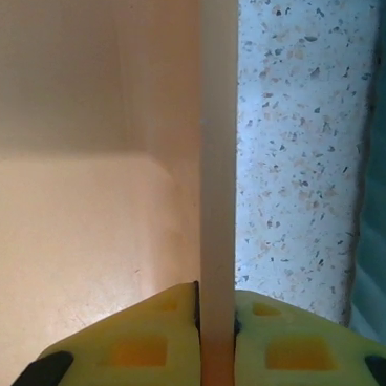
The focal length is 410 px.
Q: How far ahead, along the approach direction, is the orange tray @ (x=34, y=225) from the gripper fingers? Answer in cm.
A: 3.6
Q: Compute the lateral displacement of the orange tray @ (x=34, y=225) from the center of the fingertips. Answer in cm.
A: left by 5.8
